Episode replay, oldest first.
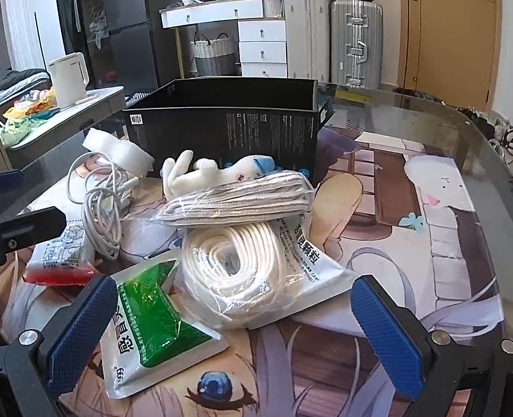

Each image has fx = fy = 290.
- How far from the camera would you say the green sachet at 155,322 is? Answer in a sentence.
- The estimated depth of the green sachet at 155,322 from the camera is 13.4 centimeters.
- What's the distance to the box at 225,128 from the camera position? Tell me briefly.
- The scene depth at the box at 225,128 is 22.6 centimeters.
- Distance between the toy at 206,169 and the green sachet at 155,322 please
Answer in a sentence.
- In the real scene, the toy at 206,169 and the green sachet at 155,322 are separated by 12.4 centimeters, point to point.
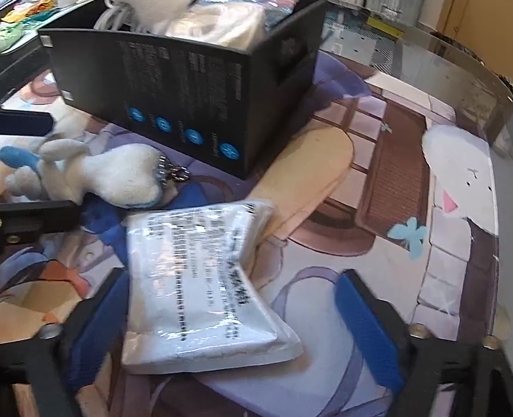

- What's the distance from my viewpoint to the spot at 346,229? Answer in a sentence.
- The spot at 346,229 appears at a camera distance of 14.2 centimeters.
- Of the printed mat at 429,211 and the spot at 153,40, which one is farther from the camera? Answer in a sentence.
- Between the spot at 153,40 and the printed mat at 429,211, the more distant from the lens is the printed mat at 429,211.
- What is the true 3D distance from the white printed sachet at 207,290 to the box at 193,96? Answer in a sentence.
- The direct distance between the white printed sachet at 207,290 and the box at 193,96 works out to 8.5 centimeters.
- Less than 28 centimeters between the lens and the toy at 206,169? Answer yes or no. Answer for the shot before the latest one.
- Yes.
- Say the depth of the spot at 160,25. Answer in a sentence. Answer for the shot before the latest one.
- Relative to the camera, the spot at 160,25 sits at a depth of 189.7 centimeters.
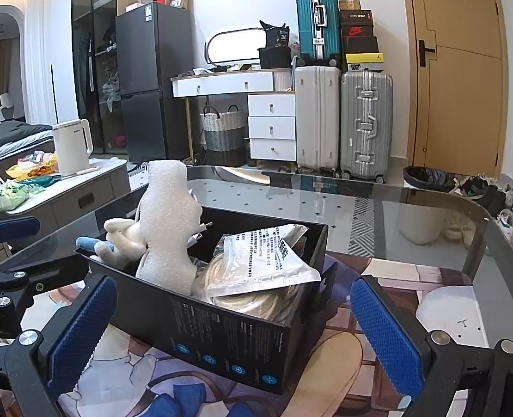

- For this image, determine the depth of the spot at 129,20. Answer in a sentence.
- Looking through the camera, the spot at 129,20 is about 188.0 centimeters away.
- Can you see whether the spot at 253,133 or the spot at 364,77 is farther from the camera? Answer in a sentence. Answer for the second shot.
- Checking the spot at 253,133 against the spot at 364,77, the farther from the camera turns out to be the spot at 364,77.
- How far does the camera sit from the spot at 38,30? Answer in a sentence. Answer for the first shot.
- In camera coordinates, the spot at 38,30 has a depth of 207.0 centimeters.
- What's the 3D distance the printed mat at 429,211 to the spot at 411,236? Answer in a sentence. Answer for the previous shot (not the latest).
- As the crow flies, the printed mat at 429,211 to the spot at 411,236 is 2.6 centimeters.
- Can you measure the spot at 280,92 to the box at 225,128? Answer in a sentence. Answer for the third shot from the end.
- The distance separating the spot at 280,92 and the box at 225,128 is roughly 11.3 centimeters.
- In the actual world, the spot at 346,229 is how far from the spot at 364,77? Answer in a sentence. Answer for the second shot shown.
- From the spot at 346,229 to the spot at 364,77 it is 17.0 centimeters.
